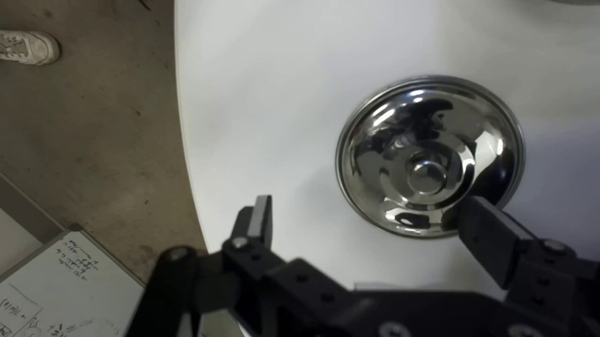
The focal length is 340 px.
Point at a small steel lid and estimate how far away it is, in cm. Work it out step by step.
Pixel: (432, 148)
Edge pixels: (347, 199), (510, 111)
Size in the image = sqrt((510 - 347)**2 + (199 - 111)**2) = 185 px
Real size ~ 9.9 cm
Depth = focal length * real size / size in the image = 340 * 9.9 / 185 = 18.2 cm
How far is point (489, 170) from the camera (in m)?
0.18
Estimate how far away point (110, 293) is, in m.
1.39
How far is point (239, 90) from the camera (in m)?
0.20
